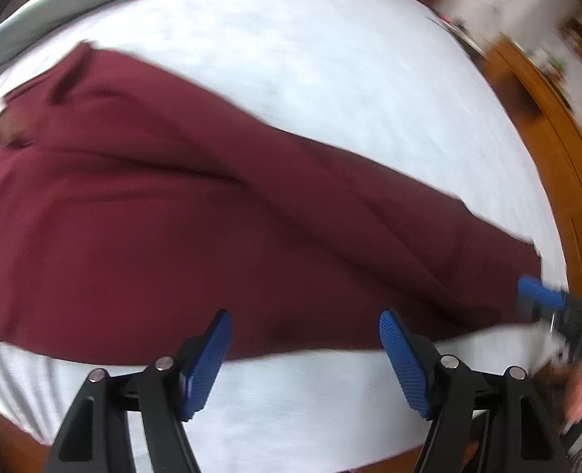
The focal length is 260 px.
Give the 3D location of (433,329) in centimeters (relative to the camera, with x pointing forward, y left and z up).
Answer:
(20.2, -13.4, -8.7)

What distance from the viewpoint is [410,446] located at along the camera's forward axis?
0.149 metres

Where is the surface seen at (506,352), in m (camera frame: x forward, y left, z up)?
(0.228, -0.296, -0.159)

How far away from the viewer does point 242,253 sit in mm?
178

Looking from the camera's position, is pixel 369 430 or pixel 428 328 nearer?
pixel 369 430

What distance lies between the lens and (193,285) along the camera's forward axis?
16.2 centimetres

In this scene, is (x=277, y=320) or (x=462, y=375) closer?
(x=462, y=375)

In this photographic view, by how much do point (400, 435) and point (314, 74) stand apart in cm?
39.4

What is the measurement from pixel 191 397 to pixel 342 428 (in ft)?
0.453

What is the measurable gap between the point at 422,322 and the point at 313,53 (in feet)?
1.176

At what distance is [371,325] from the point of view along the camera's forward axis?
0.186 metres

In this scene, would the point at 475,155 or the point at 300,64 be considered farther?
the point at 475,155

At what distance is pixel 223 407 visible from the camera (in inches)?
5.20

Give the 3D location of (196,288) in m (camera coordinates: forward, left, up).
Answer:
(0.162, 0.065, -0.035)

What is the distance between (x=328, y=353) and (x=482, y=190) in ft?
1.138

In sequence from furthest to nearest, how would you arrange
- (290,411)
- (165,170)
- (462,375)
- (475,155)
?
(475,155) → (165,170) → (290,411) → (462,375)

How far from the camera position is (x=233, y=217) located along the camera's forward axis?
0.597 ft

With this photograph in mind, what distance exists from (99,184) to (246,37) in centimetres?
26.8

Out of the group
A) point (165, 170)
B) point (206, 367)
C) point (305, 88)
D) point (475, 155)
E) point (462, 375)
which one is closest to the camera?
point (462, 375)

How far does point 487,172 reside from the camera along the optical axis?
13.35 inches

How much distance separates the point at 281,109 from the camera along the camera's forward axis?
23.4 centimetres

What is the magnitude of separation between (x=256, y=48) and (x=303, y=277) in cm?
28.5

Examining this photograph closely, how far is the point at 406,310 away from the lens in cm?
19.9
